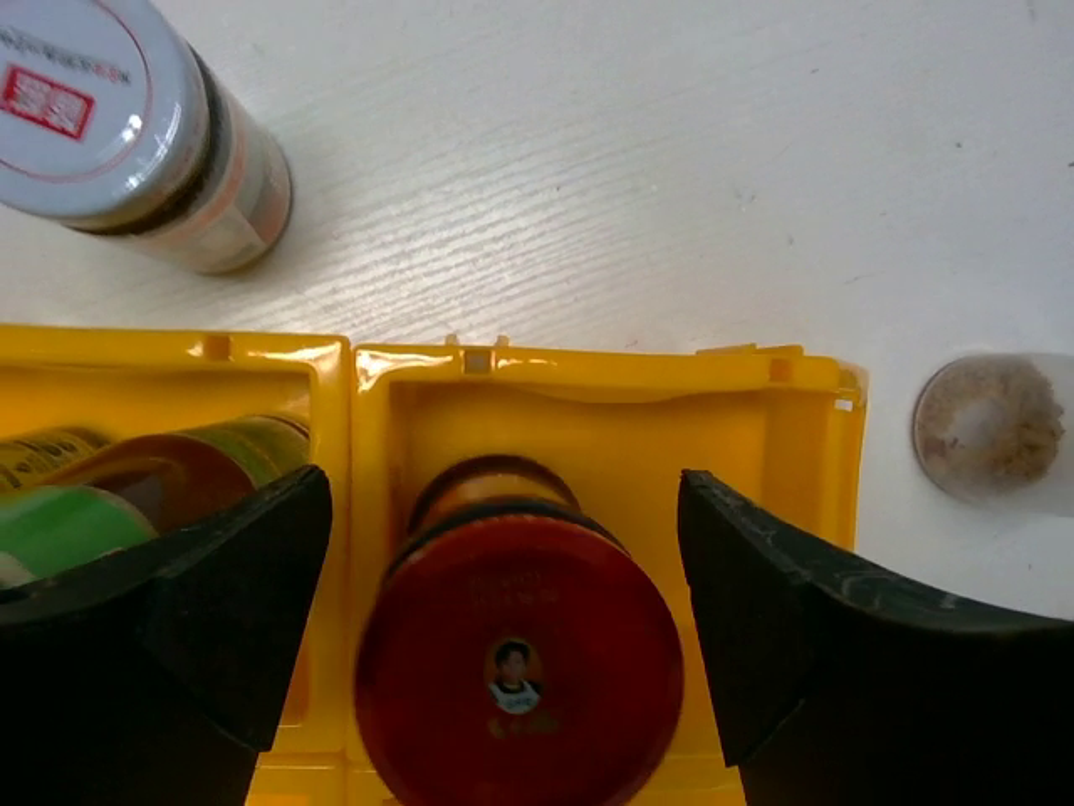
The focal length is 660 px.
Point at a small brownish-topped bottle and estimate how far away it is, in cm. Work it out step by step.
Position in the image: (990, 425)
Edges: (993, 355), (993, 507)
Size in the image = 507 − 355 = 152 px
Physical size ≈ 6.5 cm
Depth = focal length × physical size / size in the image = 660 × 6.5 / 152 = 28.2 cm
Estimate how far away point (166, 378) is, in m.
0.249
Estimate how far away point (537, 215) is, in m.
0.260
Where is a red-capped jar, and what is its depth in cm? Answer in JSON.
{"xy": [521, 662], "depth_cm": 12.9}
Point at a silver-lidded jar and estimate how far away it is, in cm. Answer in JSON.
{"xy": [125, 125], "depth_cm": 15.7}
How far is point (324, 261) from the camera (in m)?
0.254
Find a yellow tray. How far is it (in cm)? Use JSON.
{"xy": [588, 387], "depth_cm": 19.0}
